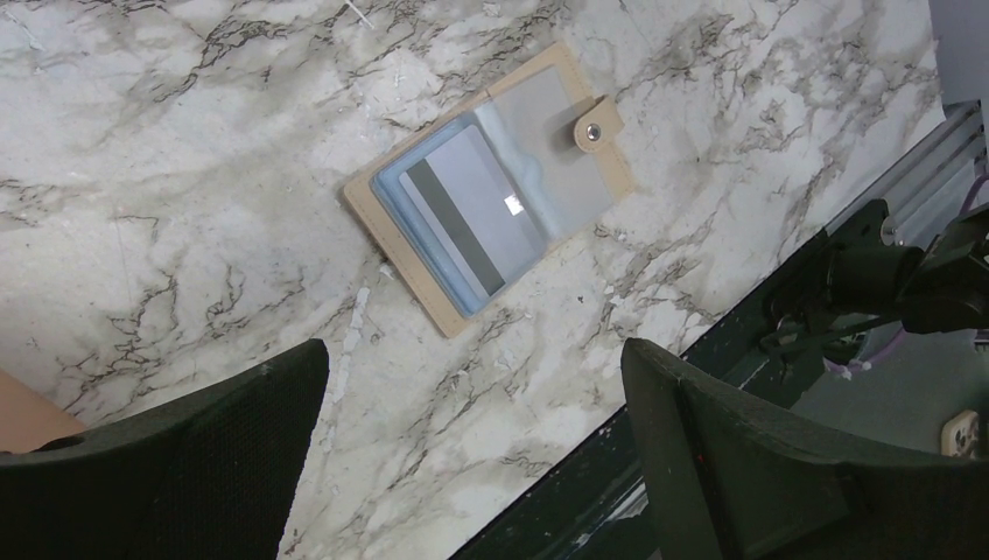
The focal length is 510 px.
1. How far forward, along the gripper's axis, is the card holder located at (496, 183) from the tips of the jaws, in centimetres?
Ignoring sideways offset, the card holder located at (496, 183) is ahead of the fingertips along the gripper's axis by 14.7 cm.
